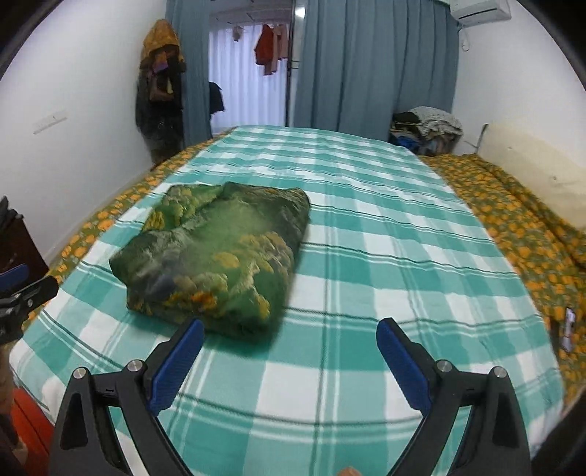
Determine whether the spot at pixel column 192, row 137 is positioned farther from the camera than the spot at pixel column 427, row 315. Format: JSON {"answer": true}
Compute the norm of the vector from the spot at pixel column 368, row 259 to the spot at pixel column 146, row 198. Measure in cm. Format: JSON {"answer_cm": 66.3}
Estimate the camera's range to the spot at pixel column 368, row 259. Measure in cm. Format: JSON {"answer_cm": 44.9}
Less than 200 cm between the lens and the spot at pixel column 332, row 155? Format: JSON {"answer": true}
